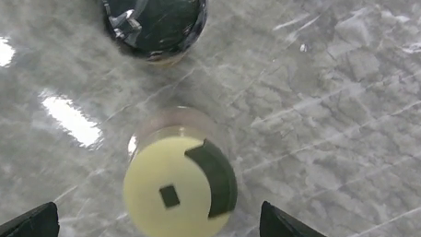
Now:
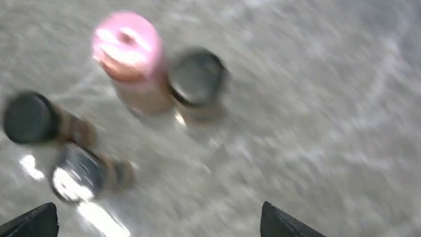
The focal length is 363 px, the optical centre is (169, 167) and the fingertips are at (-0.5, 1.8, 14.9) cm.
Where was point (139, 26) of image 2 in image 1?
out of view
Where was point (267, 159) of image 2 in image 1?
[390, 45]
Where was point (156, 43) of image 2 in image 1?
out of view
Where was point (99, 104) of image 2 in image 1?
out of view
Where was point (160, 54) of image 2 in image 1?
out of view
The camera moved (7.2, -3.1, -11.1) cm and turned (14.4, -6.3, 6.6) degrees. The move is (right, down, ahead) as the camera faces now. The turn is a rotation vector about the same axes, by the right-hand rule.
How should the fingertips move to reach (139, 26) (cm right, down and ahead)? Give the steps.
Same point in image 1: out of view, so can't triangulate
Estimated depth ≈ 25.3 cm
Right of the camera = (x - centre x) * depth / focal length = (139 - 169) * 25.3 / 363 = -2.1 cm
Down from the camera = (y - centre y) * depth / focal length = (26 - 167) * 25.3 / 363 = -9.8 cm
From the fingertips = (right, down, depth) - fingertips = (-2.1, -9.8, 25.3) - (-0.5, 1.8, 14.9) = (-1.6, -11.6, 10.4) cm
Between the fingers? no
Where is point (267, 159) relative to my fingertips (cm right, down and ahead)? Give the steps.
Same point in image 1: (390, 45)
Lens distortion: small
With the camera's turn undone = (390, 45) rotated by (-14.4, 6.3, -6.6) degrees = (422, 109)
Parallax in x = 422 - 267 = 155 px
Pixels from centre = 422 - 169 = 253 px
Depth = (focal length * move right - pixels from centre * move ahead) / parallax = (363 * 7.2 - 253 * (-11.1)) / 155 = (2613.6 - (-2808.3)) / 155 = 5421.9 / 155 = 35.0 cm
Right of the camera = (x - centre x) * depth / focal length = (267 - 169) * 35.0 / 363 = 9.4 cm
Down from the camera = (y - centre y) * depth / focal length = (159 - 167) * 35.0 / 363 = -0.8 cm
From the fingertips = (right, down, depth) - fingertips = (9.4, -0.8, 35.0) - (-0.5, 1.8, 14.9) = (9.9, -2.6, 20.1) cm
Between the fingers? no
